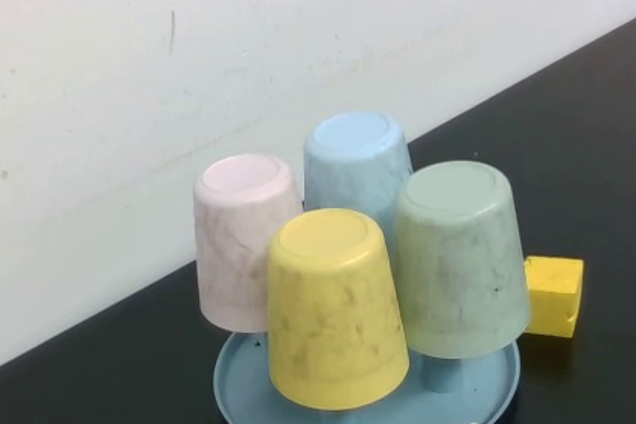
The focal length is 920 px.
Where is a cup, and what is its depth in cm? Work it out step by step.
Pixel: (247, 196)
Endpoints: (248, 154), (248, 332)
Size in pixels = 332 - 154 = 178 px
Actual size ≈ 10.5 cm
Distance from the camera = focal length * actual size / size in pixels = 920 * 10.5 / 178 = 54.3 cm
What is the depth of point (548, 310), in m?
0.587
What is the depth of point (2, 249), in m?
0.626
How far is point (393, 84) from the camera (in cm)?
78.4
